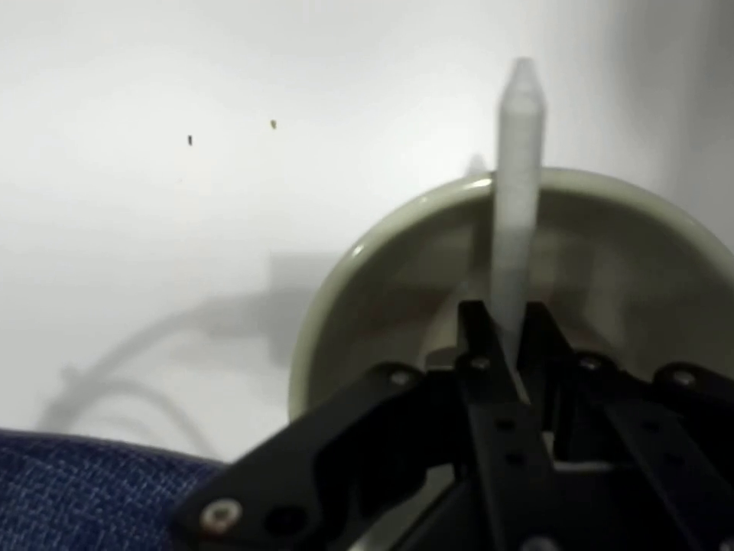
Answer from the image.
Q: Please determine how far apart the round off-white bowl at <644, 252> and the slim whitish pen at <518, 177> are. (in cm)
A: 4.5
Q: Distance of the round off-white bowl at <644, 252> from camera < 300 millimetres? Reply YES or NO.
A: YES.
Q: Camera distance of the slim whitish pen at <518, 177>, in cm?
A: 13.4
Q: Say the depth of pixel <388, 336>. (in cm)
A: 19.5
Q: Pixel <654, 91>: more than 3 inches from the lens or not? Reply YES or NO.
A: YES.
